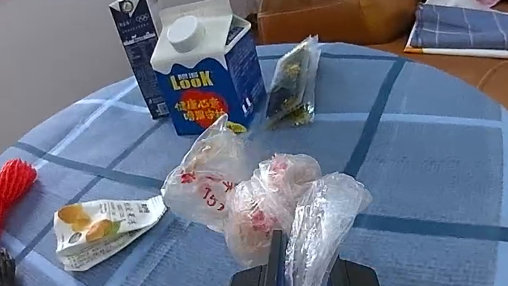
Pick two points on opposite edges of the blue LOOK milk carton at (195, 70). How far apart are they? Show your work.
Real size ≈ 9.2 cm
Endpoints: (156, 79), (257, 57)
Apparent size = √((257 - 156)² + (79 - 57)²) = 103 px
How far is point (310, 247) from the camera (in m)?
0.099
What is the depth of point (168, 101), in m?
0.317
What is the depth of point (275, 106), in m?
0.327
